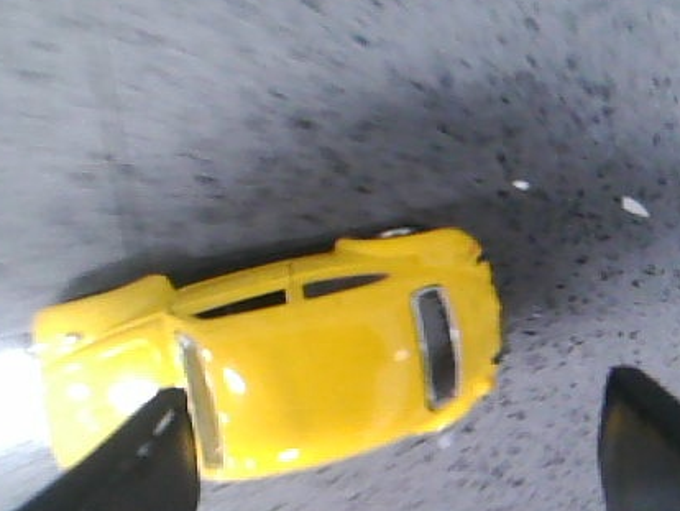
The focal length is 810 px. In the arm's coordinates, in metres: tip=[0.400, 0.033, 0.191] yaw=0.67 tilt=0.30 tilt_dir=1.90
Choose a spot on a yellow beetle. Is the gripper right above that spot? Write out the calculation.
Yellow beetle: at (311, 360)
Where the gripper would land: (387, 363)
Offset right in the picture ~ -0.015 m
Offset up in the picture ~ 0.002 m
Picture right, in the arm's axes = (cos(yaw), sin(yaw)) = (cos(0.67), sin(0.67)) = (0.784, 0.621)
Picture up, in the arm's axes = (-sin(yaw), cos(yaw)) = (-0.621, 0.784)
Move = offset right * picture right + offset up * picture up = -0.015 * (0.784, 0.621) + 0.002 * (-0.621, 0.784) = (-0.013, -0.008) m
New position = tip + move = (0.400, 0.033) + (-0.013, -0.008) = (0.387, 0.025) m
Length of the move = sqrt((-0.013)**2 + (-0.008)**2) = 0.015 m
Lined up (within 0.02 m)? 0.015 < 0.02, so yes
